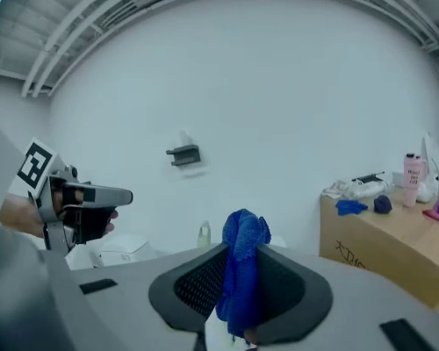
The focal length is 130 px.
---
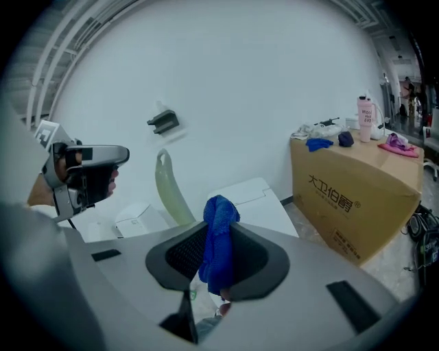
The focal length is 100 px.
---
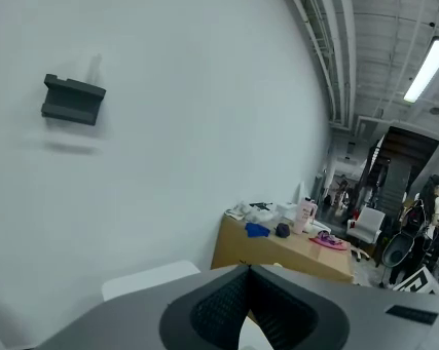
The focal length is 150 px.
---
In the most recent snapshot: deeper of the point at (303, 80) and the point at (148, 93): point at (303, 80)
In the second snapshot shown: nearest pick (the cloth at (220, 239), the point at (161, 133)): cloth at (220, 239)
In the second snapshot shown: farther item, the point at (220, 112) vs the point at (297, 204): point at (297, 204)
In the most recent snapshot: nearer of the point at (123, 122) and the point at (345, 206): point at (123, 122)
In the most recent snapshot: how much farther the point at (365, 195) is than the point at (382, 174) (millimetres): 557
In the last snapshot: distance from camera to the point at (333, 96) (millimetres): 1964
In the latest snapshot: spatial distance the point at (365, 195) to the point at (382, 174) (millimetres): 798
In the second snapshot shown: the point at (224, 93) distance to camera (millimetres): 547
